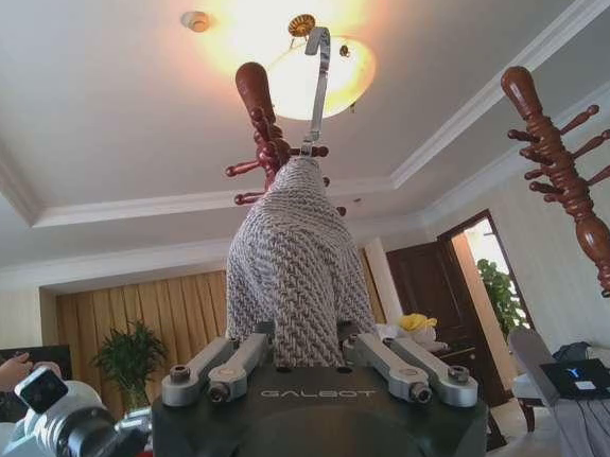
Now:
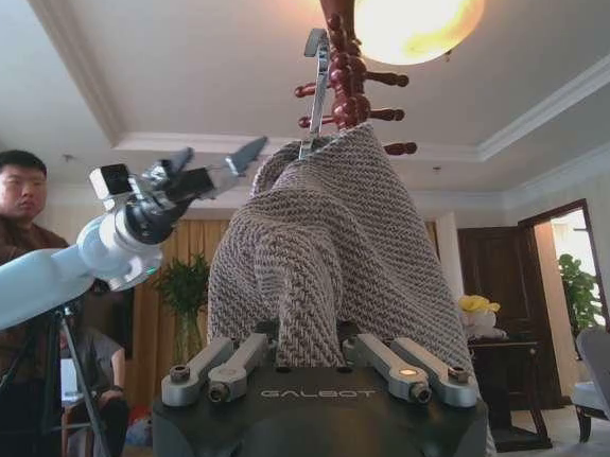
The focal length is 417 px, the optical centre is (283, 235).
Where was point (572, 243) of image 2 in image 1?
[485, 248]
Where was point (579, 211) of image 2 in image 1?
[485, 219]
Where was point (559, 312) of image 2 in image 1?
[487, 313]
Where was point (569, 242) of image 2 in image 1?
[482, 247]
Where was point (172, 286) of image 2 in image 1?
[113, 359]
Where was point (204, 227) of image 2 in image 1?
[139, 291]
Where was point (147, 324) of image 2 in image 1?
hidden
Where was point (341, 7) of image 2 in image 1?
[260, 99]
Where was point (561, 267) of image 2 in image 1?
[481, 272]
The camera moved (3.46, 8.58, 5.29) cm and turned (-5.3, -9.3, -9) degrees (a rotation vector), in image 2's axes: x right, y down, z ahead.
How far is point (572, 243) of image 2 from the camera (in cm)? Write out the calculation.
In image 1: (485, 248)
Lens distortion: small
Without the rotation = (485, 248) rotated by (5.3, 9.3, 9) degrees = (574, 249)
Shift in y = 249 - 243 = 6 px, too small to triangulate
Depth ≈ 448.0 cm
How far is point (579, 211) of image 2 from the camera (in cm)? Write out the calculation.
In image 1: (485, 219)
Lens distortion: small
Without the rotation = (485, 219) rotated by (5.3, 9.3, 9) degrees = (581, 218)
Shift in y = 218 - 211 = 7 px, too small to triangulate
Depth ≈ 425.5 cm
